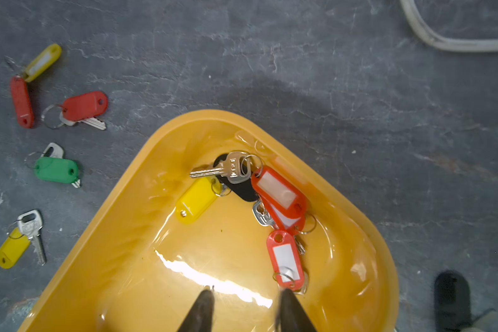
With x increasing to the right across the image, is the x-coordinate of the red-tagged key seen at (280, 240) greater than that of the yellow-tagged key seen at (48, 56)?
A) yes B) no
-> A
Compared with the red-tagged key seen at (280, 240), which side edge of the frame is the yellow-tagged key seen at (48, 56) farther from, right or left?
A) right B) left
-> A
